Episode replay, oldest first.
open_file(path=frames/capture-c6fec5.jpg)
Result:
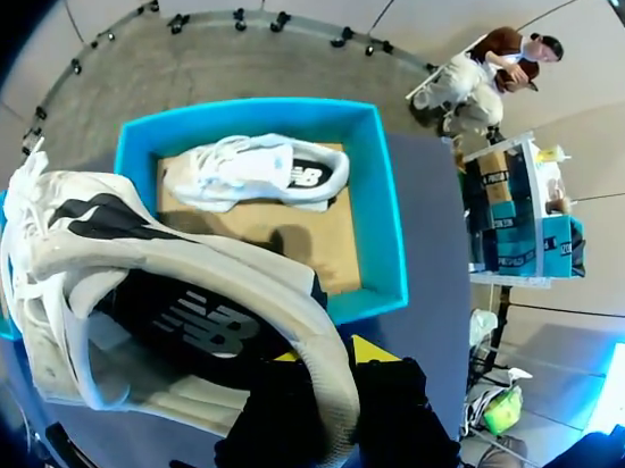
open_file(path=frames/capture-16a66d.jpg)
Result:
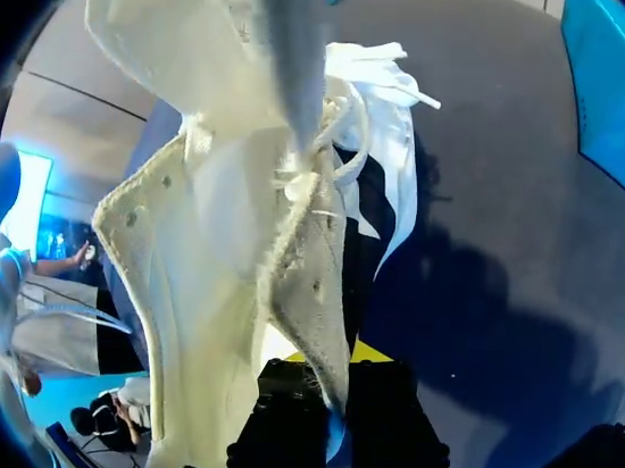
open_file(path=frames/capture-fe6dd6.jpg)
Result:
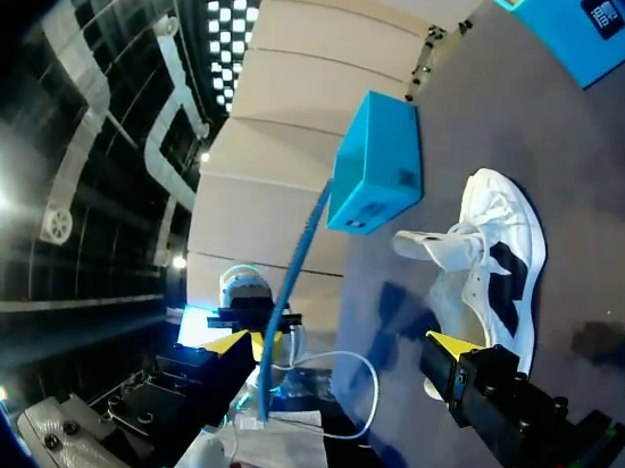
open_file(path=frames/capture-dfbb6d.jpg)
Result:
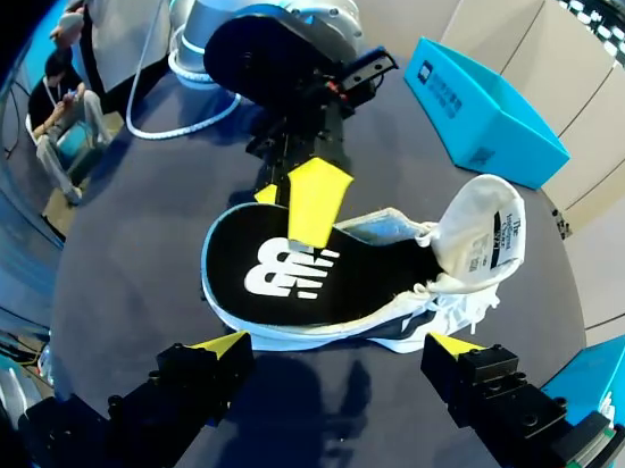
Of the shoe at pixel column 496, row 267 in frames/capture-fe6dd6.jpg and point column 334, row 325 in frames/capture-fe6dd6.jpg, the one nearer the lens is the shoe at pixel column 496, row 267 in frames/capture-fe6dd6.jpg.
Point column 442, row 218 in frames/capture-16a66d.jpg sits 6.9 inches from the camera.
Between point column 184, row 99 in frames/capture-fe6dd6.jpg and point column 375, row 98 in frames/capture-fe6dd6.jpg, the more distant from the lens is point column 184, row 99 in frames/capture-fe6dd6.jpg.
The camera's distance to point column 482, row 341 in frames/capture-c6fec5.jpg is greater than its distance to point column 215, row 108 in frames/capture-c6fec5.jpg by 46.6 inches.
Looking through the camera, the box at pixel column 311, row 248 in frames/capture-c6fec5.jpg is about 16.4 inches away.
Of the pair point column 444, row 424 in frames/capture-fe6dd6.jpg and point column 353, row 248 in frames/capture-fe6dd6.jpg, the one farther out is point column 353, row 248 in frames/capture-fe6dd6.jpg.
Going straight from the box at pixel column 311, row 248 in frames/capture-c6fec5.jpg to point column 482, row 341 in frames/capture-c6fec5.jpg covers 75.6 inches.
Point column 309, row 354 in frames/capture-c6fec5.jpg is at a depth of 2.9 inches.
